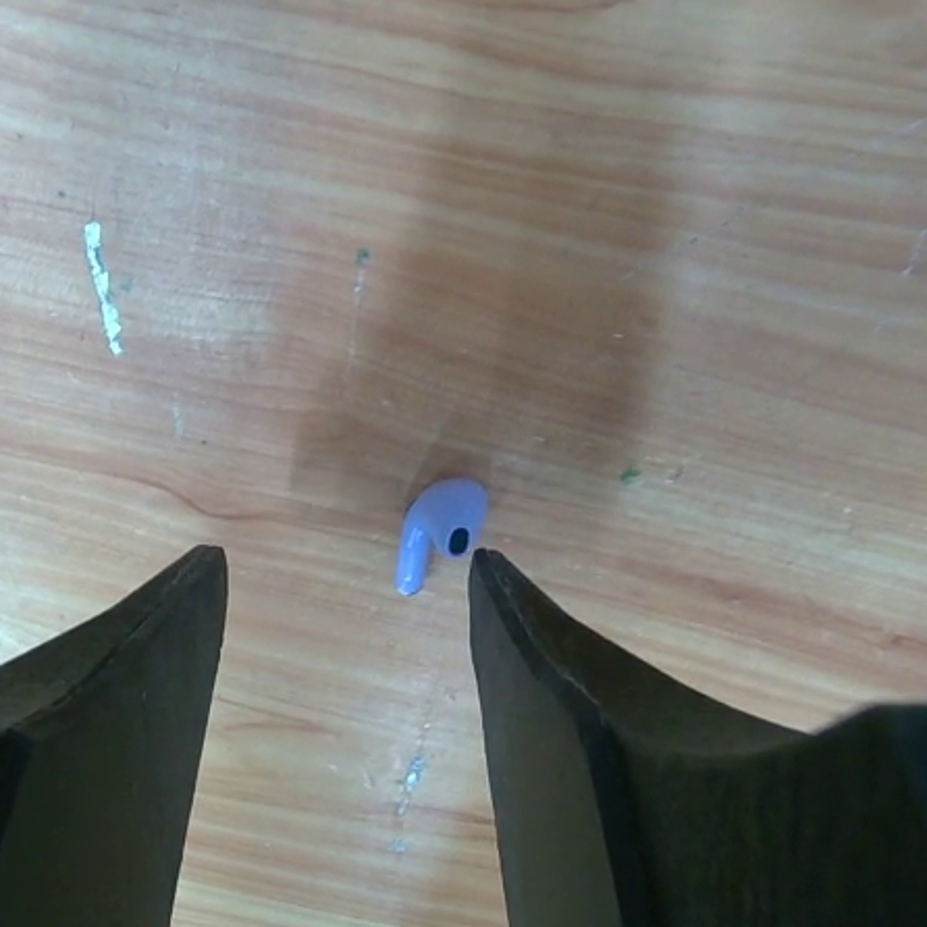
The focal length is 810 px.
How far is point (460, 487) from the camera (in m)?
0.17
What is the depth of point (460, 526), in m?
0.17
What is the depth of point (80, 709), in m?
0.08
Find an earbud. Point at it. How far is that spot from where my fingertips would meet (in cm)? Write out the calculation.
Where the fingertips would meet: pixel (345, 571), depth ≈ 14.9 cm
Earbud: pixel (443, 520), depth ≈ 16.5 cm
Forward = object depth − fingertip depth = 16.5 − 14.9 = 1.6 cm
Right of the fingertips ≈ 1.9 cm
Down from the fingertips ≈ -0.8 cm
Straight-line distance = √(forward² + right² + down²) = √(1.6² + 1.9² + (-0.8)²) = 2.6 cm
